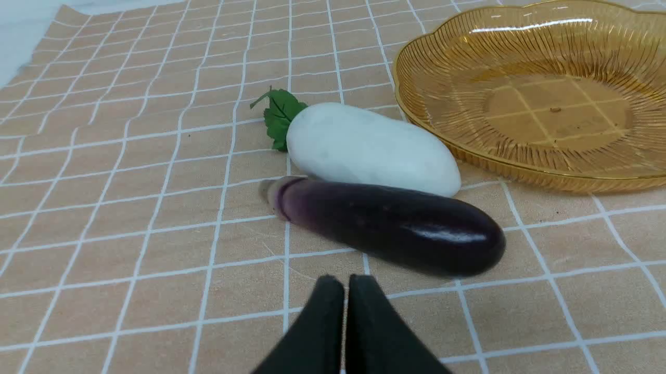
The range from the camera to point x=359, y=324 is 0.092 meters.
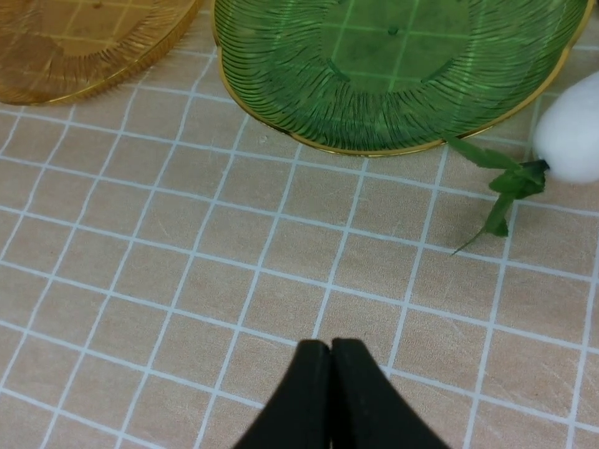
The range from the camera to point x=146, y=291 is 0.377 meters.
